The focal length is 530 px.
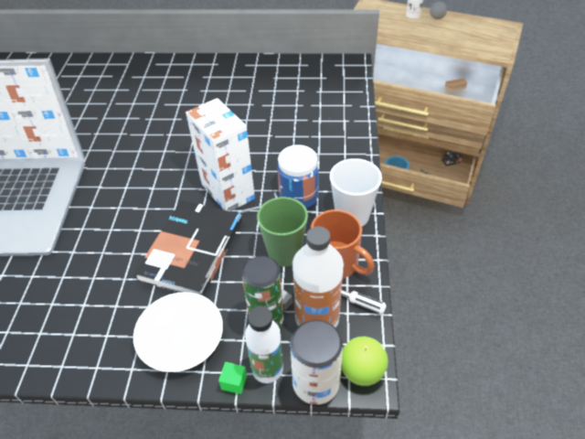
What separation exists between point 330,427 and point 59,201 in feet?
3.325

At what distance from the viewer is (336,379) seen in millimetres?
705

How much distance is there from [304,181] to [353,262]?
0.167 metres

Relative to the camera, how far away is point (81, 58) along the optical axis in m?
1.334

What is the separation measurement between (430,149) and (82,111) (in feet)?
4.527

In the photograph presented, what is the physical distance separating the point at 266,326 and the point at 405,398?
1.098 m

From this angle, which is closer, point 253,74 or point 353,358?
point 353,358

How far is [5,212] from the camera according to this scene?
3.214ft

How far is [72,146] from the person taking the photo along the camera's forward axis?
3.429 feet

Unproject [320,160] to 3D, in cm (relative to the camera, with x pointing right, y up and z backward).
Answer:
(5.6, 11.8, -106.5)

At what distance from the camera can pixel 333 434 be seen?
1546 millimetres

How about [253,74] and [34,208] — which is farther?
[253,74]

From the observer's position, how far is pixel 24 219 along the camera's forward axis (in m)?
0.966

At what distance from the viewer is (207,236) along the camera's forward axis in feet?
3.018

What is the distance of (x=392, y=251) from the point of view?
1975 millimetres

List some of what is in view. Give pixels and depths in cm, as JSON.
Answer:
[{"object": "jar", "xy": [298, 175], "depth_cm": 91.1}, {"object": "bottle", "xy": [264, 345], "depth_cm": 68.3}, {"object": "bowl", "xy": [177, 332], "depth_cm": 81.6}, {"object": "block", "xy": [233, 378], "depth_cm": 73.9}]

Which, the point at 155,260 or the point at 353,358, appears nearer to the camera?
the point at 353,358

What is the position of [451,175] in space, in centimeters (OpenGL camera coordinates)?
(60.4, 16.9, -203.2)
